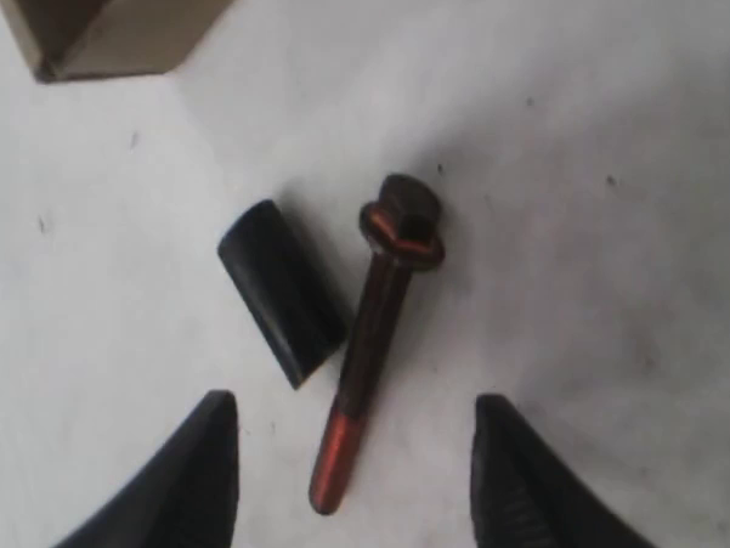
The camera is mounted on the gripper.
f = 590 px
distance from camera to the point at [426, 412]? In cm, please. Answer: 13.5 centimetres
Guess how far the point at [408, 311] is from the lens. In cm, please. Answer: 12.8 centimetres
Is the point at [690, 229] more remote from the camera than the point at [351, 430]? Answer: No
